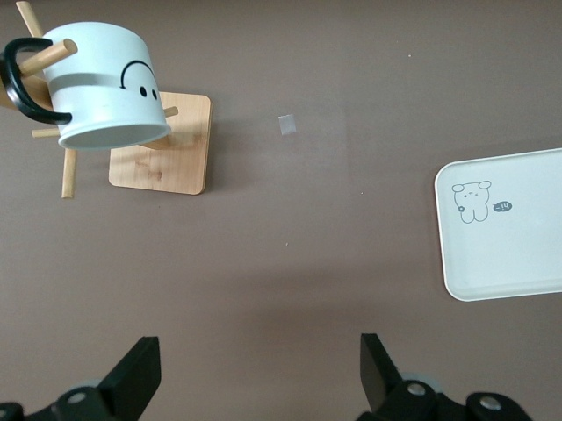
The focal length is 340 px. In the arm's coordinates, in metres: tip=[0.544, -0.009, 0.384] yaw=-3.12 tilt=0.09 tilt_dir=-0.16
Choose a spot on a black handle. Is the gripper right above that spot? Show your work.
Black handle: pixel (14, 96)
Where the gripper would land: (298, 235)
Error right in the picture ≈ -0.179 m
Error up in the picture ≈ 0.141 m
Picture right, in the arm's axes = (cos(yaw), sin(yaw)) = (cos(-3.12), sin(-3.12)) = (-1.000, -0.022)
Picture up, in the arm's axes = (-sin(yaw), cos(yaw)) = (0.022, -1.000)
Move = error right × picture right + error up × picture up = -0.179 × (-1.000, -0.022) + 0.141 × (0.022, -1.000) = (0.182, -0.137) m
New position = tip + move = (0.544, -0.009) + (0.182, -0.137) = (0.726, -0.146) m
Length of the move = √(0.182² + (-0.137)²) = 0.228 m
Lined up (within 0.02 m)? 0.228 ≥ 0.02, so no
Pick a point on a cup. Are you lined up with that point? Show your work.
Cup: pixel (104, 92)
Where the gripper would land: (298, 235)
Error right in the picture ≈ -0.132 m
Error up in the picture ≈ 0.149 m
Picture right, in the arm's axes = (cos(yaw), sin(yaw)) = (cos(-3.12), sin(-3.12)) = (-1.000, -0.022)
Picture up, in the arm's axes = (-sin(yaw), cos(yaw)) = (0.022, -1.000)
Move = error right × picture right + error up × picture up = -0.132 × (-1.000, -0.022) + 0.149 × (0.022, -1.000) = (0.135, -0.146) m
New position = tip + move = (0.544, -0.009) + (0.135, -0.146) = (0.679, -0.155) m
Length of the move = √(0.135² + (-0.146)²) = 0.199 m
Lined up (within 0.02 m)? 0.199 ≥ 0.02, so no
